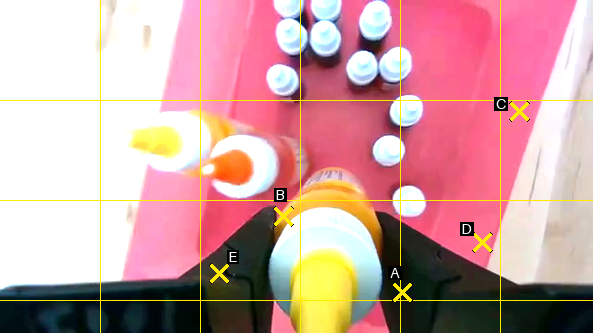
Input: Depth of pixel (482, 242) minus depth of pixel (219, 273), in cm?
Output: approx. 14.5 centimeters
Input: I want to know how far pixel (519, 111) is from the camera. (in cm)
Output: approx. 20.1 centimeters
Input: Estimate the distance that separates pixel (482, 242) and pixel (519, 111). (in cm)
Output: approx. 9.3 centimeters
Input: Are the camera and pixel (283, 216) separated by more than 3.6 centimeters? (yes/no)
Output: yes
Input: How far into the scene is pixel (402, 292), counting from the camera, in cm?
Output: approx. 7.4 centimeters
